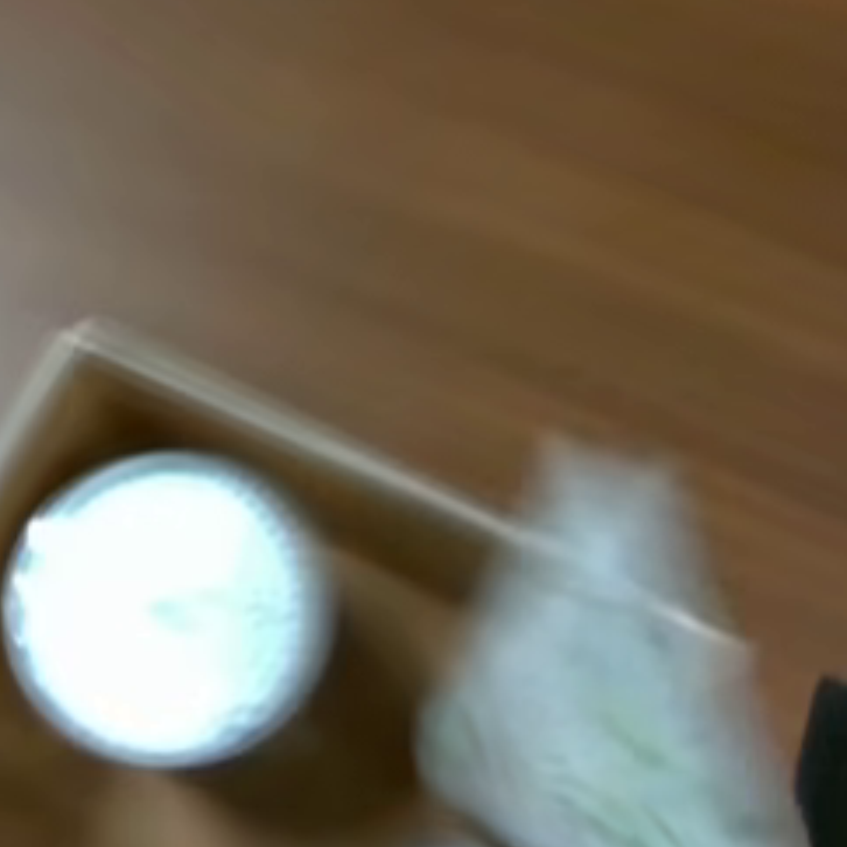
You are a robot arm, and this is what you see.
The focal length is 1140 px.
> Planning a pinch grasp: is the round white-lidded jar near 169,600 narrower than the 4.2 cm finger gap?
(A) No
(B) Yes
A
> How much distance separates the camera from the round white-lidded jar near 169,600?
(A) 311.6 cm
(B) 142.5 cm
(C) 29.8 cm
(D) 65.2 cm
C
